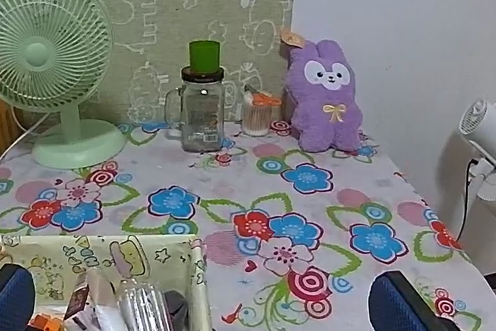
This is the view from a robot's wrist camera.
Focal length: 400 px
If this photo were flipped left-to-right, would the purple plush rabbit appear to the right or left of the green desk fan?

Left

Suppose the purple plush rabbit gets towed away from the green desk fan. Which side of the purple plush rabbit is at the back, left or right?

Left

